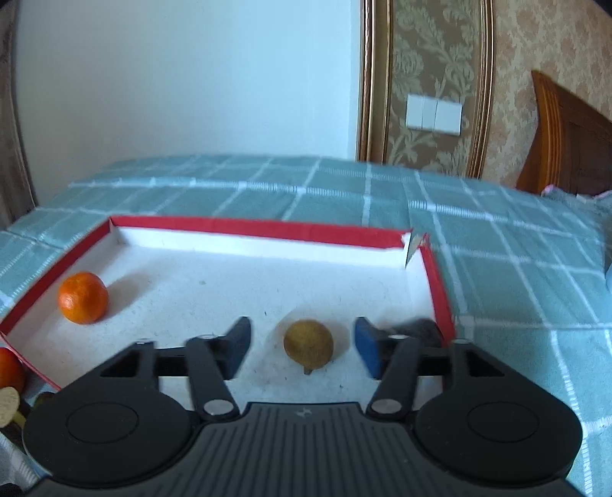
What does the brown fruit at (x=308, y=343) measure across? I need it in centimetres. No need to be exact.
3 centimetres or so.
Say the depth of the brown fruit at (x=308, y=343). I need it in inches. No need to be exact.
Somewhere near 6 inches.
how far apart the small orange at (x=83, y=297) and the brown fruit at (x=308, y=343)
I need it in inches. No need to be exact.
Roughly 7 inches.
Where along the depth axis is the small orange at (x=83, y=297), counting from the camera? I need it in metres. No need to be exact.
The depth is 0.17 metres.
